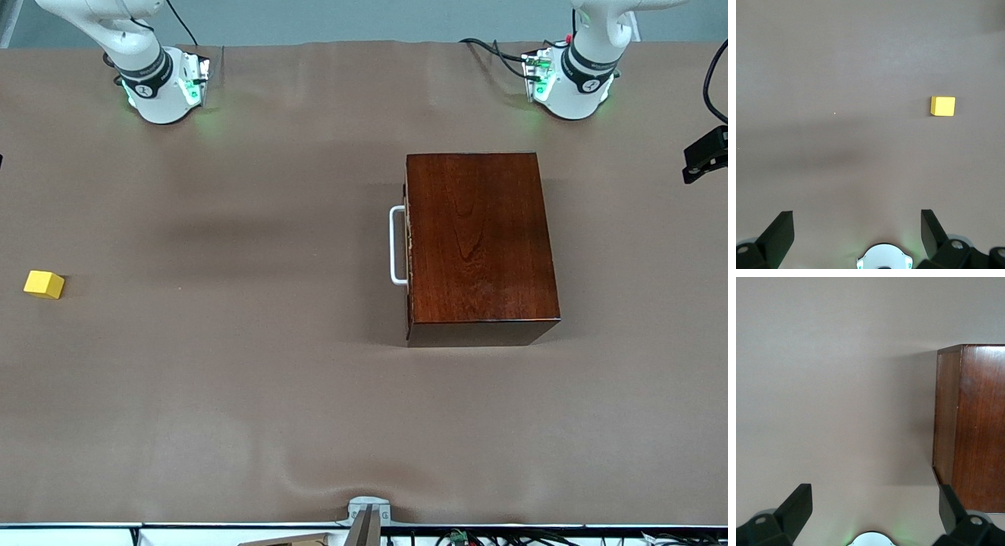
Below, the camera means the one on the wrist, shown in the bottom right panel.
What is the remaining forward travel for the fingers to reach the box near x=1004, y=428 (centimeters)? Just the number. 25
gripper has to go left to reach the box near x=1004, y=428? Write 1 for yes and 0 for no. 0
